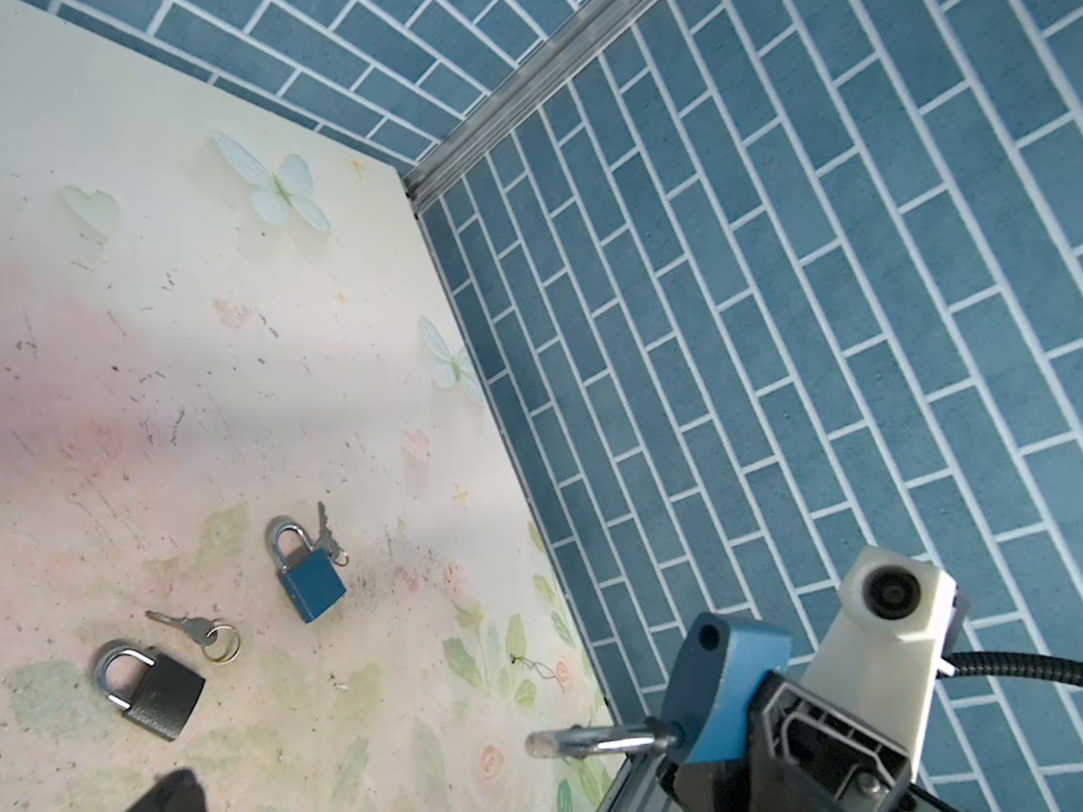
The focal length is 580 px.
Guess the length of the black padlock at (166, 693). That's around 2.0 inches.
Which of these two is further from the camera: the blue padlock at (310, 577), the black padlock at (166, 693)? The blue padlock, it's more distant.
